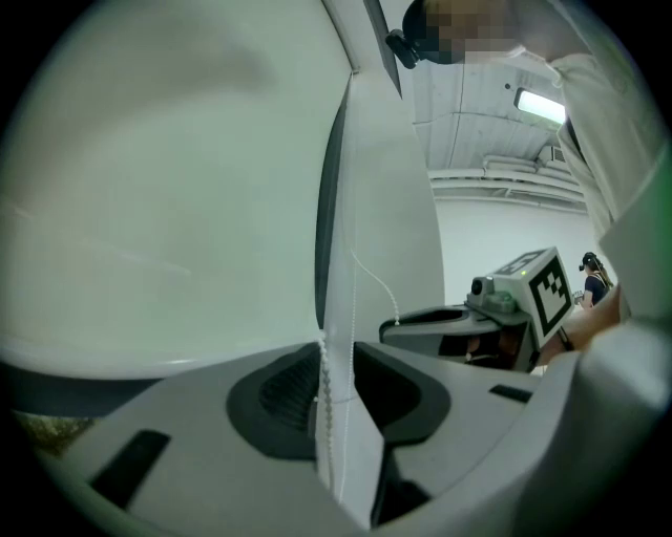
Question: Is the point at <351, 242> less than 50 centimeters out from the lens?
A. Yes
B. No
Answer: A.

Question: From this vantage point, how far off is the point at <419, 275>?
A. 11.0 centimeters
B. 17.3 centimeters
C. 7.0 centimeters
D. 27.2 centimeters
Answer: D.

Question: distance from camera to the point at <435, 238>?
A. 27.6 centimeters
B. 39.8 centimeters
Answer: A.

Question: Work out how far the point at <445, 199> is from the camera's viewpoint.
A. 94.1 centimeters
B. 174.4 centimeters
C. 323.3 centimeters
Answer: B.

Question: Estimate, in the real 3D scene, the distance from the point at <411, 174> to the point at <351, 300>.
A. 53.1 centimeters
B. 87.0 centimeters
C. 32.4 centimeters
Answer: C.

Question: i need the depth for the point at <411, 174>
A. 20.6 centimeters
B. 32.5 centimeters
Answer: B.

